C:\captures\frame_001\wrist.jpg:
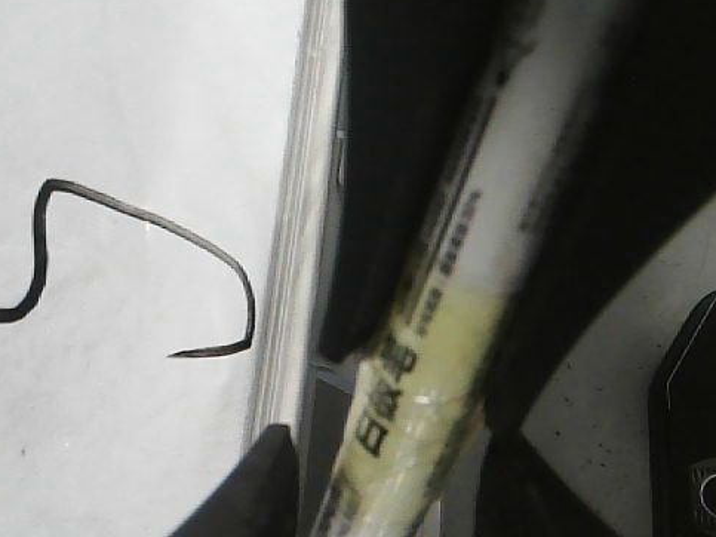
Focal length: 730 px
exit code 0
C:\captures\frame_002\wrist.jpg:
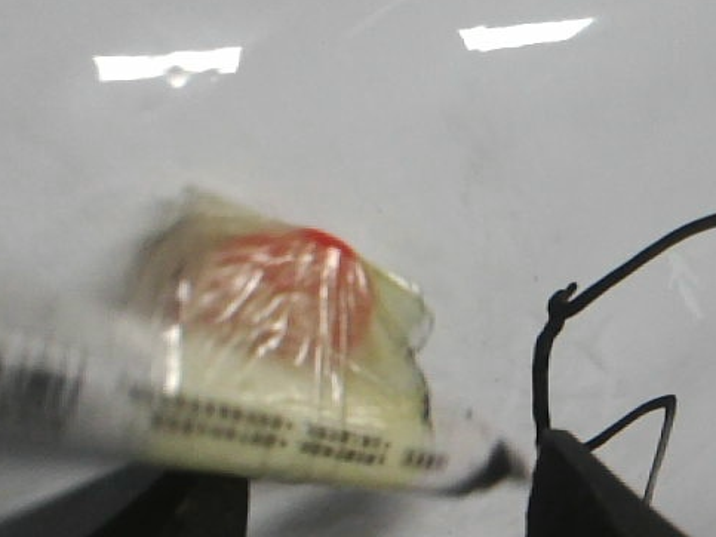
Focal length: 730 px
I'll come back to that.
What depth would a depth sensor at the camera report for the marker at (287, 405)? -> I'd say 3.7 inches.
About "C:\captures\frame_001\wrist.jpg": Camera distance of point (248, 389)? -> 10.3 inches, roughly.
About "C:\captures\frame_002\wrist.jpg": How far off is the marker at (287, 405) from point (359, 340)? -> ~0.6 inches
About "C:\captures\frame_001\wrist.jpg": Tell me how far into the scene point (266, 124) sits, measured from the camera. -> About 11.5 inches.
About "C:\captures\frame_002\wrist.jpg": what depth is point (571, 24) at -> It's 4.9 inches away.
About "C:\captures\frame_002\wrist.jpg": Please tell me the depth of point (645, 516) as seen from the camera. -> Its depth is about 3.4 inches.
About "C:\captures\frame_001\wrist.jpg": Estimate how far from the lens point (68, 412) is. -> That's 9.1 inches.
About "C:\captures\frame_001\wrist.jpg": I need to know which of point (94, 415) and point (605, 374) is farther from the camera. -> Point (605, 374) is further away.
